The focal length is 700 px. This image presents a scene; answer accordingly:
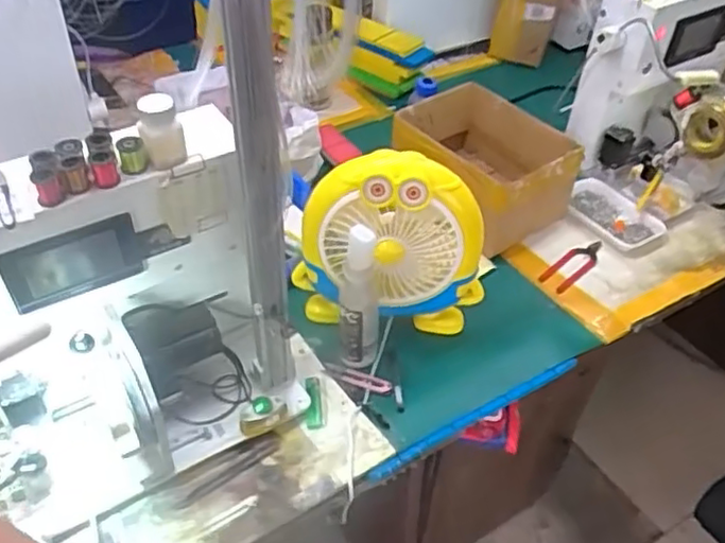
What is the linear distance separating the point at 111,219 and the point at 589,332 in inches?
26.57

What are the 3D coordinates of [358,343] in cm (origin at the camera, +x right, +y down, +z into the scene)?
(-0.6, 9.7, 93.9)

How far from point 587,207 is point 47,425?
0.943 meters

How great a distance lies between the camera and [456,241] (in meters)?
0.922

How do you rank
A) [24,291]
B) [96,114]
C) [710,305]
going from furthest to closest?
[710,305], [96,114], [24,291]

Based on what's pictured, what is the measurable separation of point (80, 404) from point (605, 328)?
735mm

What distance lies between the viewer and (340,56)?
0.863 meters

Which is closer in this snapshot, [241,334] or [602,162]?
[241,334]

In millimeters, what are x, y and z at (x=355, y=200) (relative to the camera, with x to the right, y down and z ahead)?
(-10, -89, 878)

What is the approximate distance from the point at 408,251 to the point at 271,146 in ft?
1.076

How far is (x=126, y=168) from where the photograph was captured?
27.64 inches

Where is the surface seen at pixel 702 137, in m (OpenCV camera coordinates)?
(0.575, -0.228, 1.195)

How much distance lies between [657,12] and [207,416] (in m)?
0.885

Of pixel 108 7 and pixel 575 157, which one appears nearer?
pixel 108 7

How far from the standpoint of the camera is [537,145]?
1.297 meters

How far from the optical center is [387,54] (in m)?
1.405

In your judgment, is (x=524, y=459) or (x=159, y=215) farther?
(x=524, y=459)

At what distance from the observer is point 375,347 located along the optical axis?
3.144 feet

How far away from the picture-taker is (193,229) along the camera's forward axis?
2.543 ft

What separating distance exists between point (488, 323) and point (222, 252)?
1.369 ft

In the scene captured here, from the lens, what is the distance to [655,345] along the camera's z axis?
1.931m

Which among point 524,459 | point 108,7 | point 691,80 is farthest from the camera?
point 524,459

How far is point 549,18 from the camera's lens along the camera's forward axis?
1.590 metres
